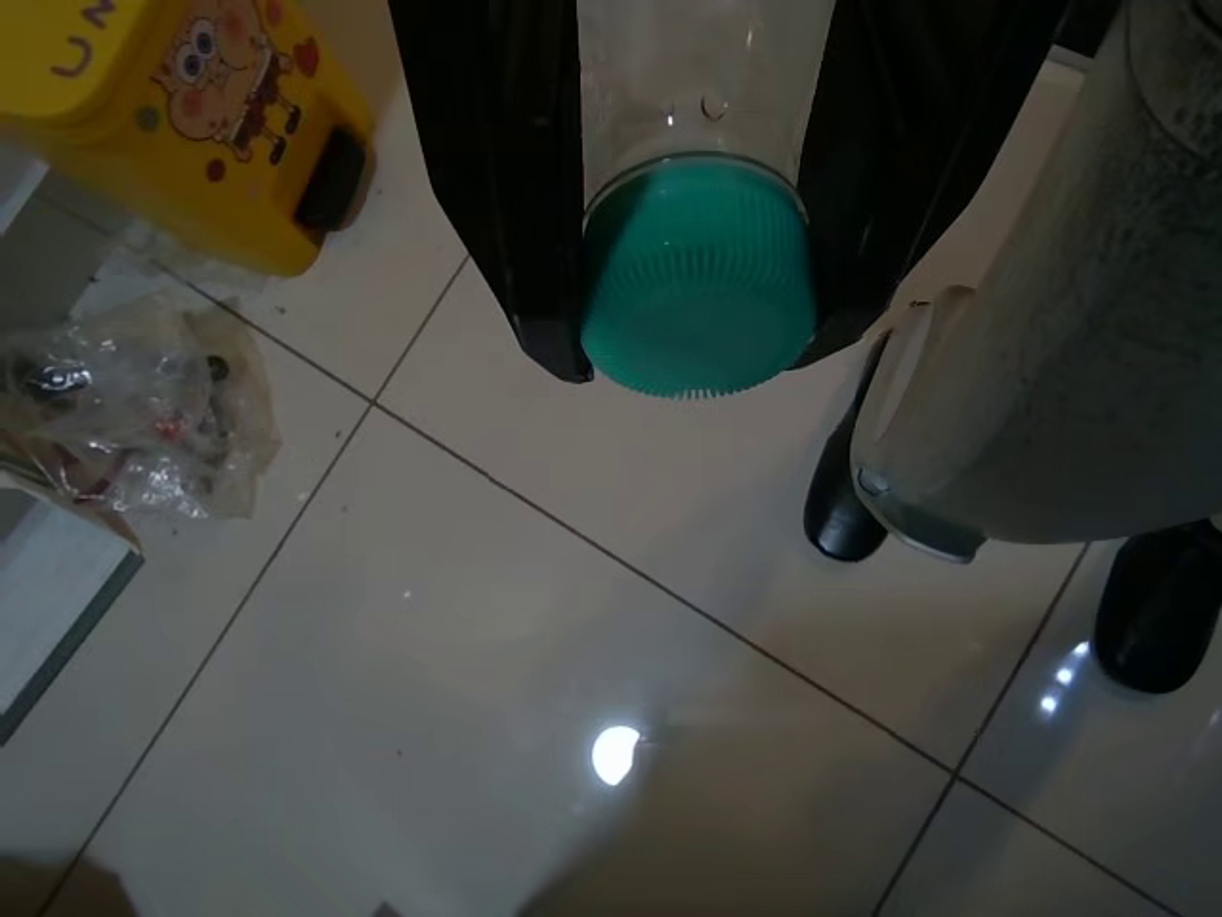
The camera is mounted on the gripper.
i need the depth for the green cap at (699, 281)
79mm
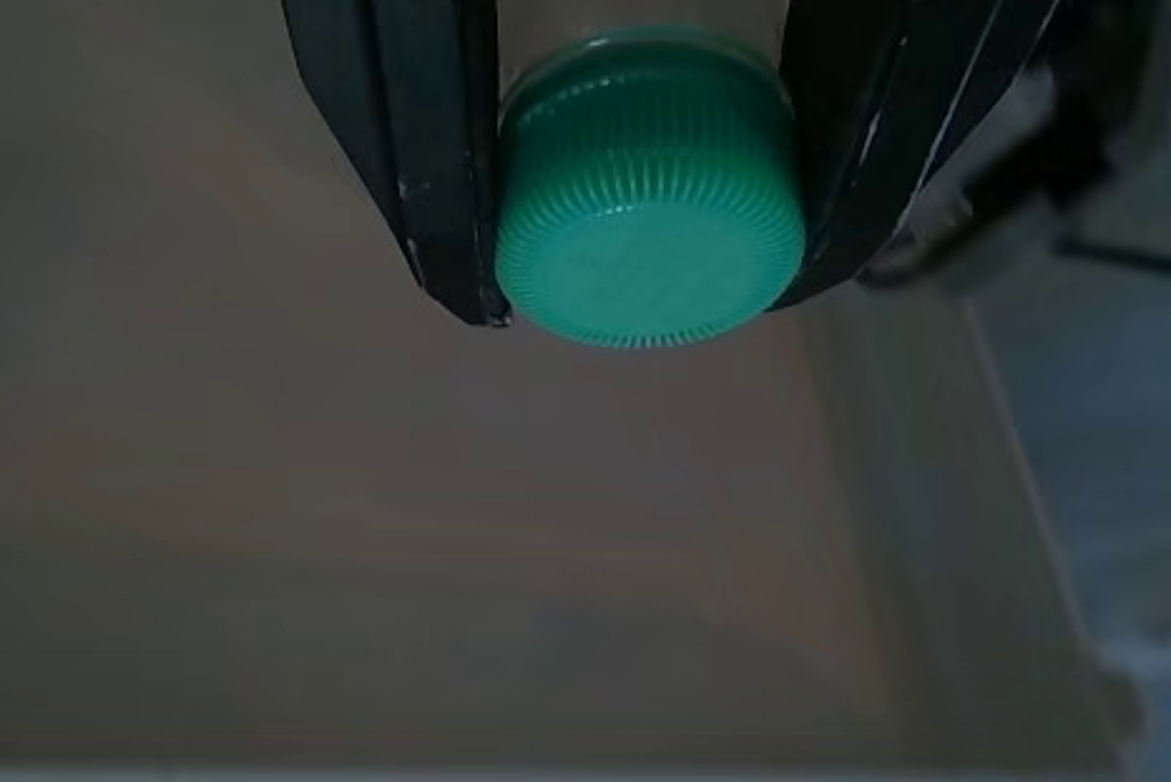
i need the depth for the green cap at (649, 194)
78mm
